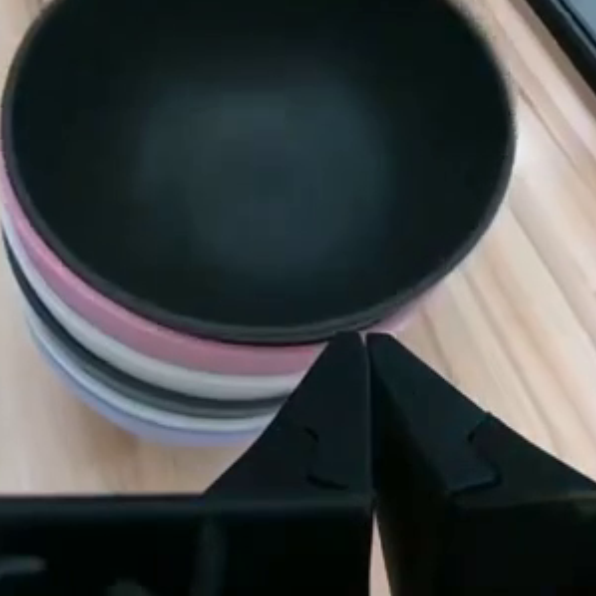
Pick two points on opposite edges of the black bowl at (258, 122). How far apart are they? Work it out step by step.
Physical size: about 14.3 cm
Edge pixels: (27, 34), (481, 236)
Apparent size = sqrt((481 - 27)^2 + (236 - 34)^2) = 497 px
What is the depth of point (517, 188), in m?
0.42
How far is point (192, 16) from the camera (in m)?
0.22
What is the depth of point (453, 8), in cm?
20.9
